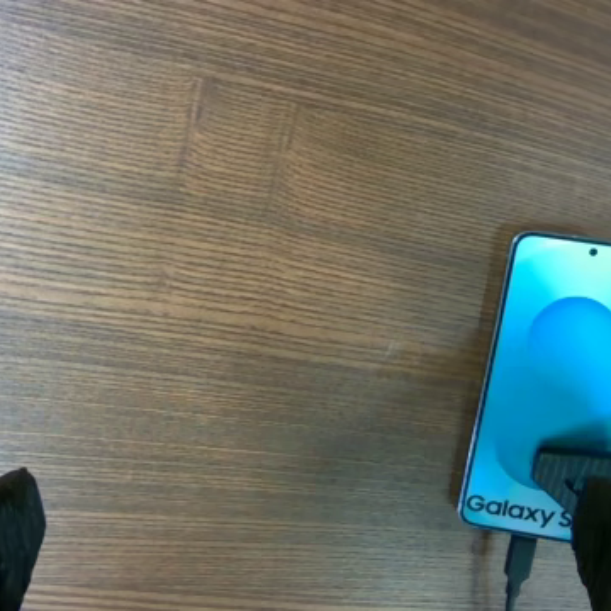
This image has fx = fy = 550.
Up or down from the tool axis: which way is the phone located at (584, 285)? Down
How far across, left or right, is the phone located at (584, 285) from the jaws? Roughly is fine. Right: 0.11 meters
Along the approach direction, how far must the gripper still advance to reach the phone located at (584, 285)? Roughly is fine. 0.14 meters
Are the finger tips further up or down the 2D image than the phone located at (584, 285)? Down
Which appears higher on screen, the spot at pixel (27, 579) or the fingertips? The fingertips
